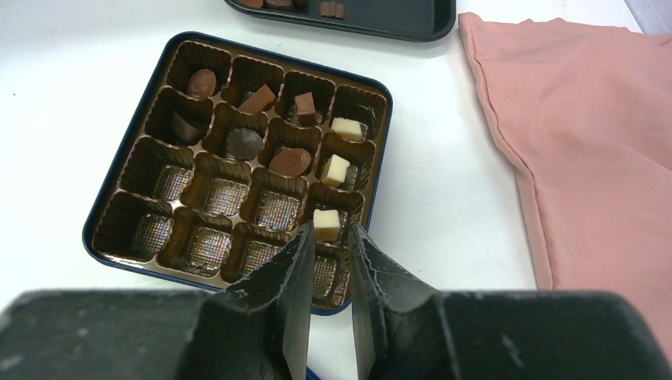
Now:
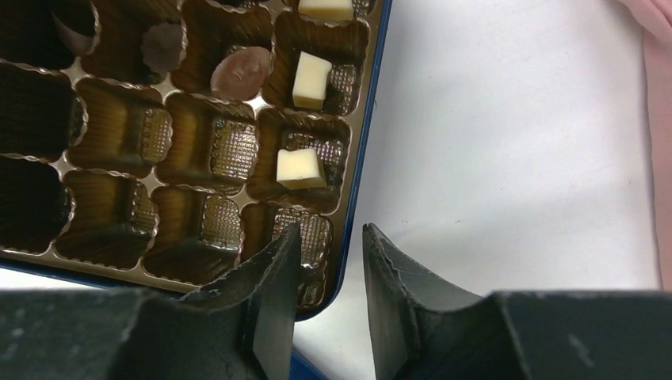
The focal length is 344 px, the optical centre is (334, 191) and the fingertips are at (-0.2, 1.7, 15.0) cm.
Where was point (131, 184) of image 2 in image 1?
[194, 229]
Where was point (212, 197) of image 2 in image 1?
[255, 242]
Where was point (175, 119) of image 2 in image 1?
[251, 184]
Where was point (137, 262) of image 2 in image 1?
[216, 273]
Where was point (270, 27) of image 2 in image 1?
[318, 138]
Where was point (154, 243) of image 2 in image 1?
[224, 264]
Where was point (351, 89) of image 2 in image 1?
[354, 180]
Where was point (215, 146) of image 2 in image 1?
[260, 207]
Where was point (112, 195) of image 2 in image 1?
[184, 234]
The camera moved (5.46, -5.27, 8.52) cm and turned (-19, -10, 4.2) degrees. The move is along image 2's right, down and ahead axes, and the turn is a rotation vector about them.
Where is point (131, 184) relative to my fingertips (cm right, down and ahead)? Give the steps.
Match in image 1: (194, 229)
Lens distortion: small
With the camera's turn undone = (194, 229) rotated by (19, 10, -4.2) degrees = (258, 122)
Shift in x = 258 - 131 = 127 px
Pixels from centre = 258 - 334 = -76 px
Depth = (focal length · move right - pixels from centre · move ahead) / shift = (344 · 5.46 - (-76) · 8.52) / 127 = (1878.24 - (-647.52)) / 127 = 2525.76 / 127 = 19.9 cm
Right of the camera ≈ -11.9 cm
Down from the camera ≈ -0.4 cm
From the fingertips = (right, down, depth) - fingertips = (-11.9, -0.4, 19.9) - (-0.2, 1.7, 15.0) = (-11.7, -2.1, 4.9) cm
Between the fingers? no
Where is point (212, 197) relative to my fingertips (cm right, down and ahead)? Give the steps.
Match in image 1: (255, 242)
Lens distortion: small
With the camera's turn undone = (255, 242) rotated by (19, 10, -4.2) degrees = (316, 130)
Shift in x = 316 - 212 = 104 px
Pixels from centre = 316 - 334 = -18 px
Depth = (focal length · move right - pixels from centre · move ahead) / shift = (344 · 5.46 - (-18) · 8.52) / 104 = (1878.24 - (-153.36)) / 104 = 2031.6 / 104 = 19.5 cm
Right of the camera = (x - centre x) · depth / focal length = (212 - 334) · 19.5 / 344 = -6.9 cm
Down from the camera = (y - centre y) · depth / focal length = (197 - 191) · 19.5 / 344 = 0.3 cm
From the fingertips = (right, down, depth) - fingertips = (-6.9, 0.3, 19.5) - (-0.2, 1.7, 15.0) = (-6.7, -1.4, 4.5) cm
Between the fingers? no
